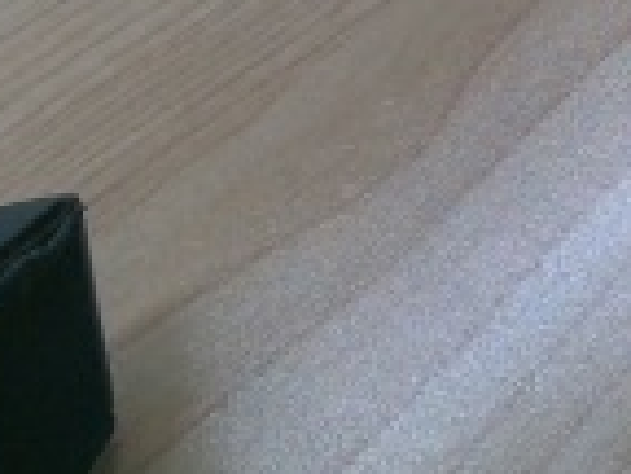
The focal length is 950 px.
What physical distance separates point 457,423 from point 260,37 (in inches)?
2.11

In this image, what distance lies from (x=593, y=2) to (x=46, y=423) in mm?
77

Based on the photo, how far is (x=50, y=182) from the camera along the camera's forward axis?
117mm

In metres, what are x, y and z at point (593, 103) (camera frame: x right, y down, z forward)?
(0.032, -0.016, 0.107)

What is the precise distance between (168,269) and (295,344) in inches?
0.67

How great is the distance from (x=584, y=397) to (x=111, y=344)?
5.0 cm

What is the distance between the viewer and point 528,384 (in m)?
0.096

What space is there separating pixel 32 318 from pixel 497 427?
0.146 feet

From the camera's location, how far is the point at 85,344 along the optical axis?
0.285ft

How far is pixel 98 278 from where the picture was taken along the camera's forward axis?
0.111 metres

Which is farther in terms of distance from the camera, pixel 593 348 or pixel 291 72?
pixel 291 72

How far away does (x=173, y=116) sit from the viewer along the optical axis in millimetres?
118

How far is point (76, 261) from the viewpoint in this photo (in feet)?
0.280

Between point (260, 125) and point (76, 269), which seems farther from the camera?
point (260, 125)

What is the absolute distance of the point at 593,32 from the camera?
111mm

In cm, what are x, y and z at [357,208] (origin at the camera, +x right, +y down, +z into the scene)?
(0.5, -0.3, 10.8)

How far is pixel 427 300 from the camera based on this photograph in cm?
10.2

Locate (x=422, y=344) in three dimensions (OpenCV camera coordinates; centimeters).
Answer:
(1.1, 1.1, 10.0)

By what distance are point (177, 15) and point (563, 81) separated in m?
0.049

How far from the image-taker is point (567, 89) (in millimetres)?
109
